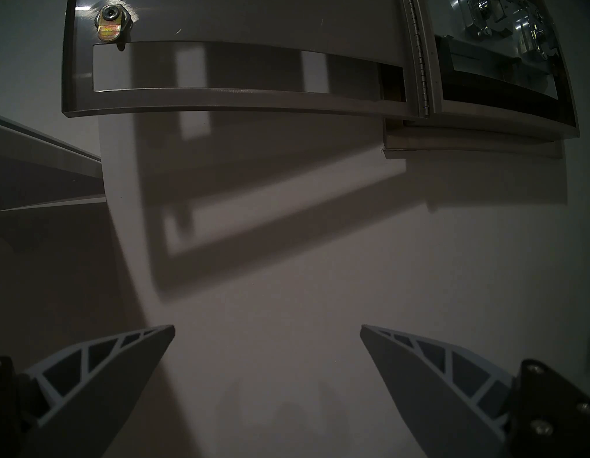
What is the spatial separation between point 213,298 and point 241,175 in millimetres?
125

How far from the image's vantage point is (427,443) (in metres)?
0.070

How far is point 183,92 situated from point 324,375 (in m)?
0.310

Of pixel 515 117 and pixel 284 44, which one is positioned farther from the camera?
pixel 515 117

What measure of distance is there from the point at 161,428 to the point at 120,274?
177mm

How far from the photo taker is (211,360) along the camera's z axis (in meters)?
0.273

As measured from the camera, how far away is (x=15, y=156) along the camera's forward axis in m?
0.124

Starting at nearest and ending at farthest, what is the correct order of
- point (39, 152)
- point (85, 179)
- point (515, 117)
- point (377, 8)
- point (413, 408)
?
point (413, 408)
point (39, 152)
point (85, 179)
point (377, 8)
point (515, 117)

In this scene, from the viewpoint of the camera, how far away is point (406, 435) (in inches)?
13.76

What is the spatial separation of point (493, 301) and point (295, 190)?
31.8 cm

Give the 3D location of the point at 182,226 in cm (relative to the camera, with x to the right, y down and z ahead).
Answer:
(-10.6, -0.3, 25.9)

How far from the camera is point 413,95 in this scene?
27.2cm

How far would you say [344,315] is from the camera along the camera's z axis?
0.310 meters

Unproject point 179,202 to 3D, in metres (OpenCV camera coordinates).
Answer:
(-0.108, -0.027, 0.257)

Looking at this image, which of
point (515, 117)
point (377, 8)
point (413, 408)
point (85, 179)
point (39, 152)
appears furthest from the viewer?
point (515, 117)

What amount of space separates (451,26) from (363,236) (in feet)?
0.823

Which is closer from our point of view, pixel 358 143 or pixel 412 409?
pixel 412 409

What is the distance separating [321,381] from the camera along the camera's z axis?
12.14 inches

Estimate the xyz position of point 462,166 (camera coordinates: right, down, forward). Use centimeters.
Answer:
(20.4, -7.6, 34.1)

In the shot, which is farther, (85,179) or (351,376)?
(351,376)

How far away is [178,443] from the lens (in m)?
0.267

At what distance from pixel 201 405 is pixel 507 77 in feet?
1.784

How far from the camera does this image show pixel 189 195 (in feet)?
0.849
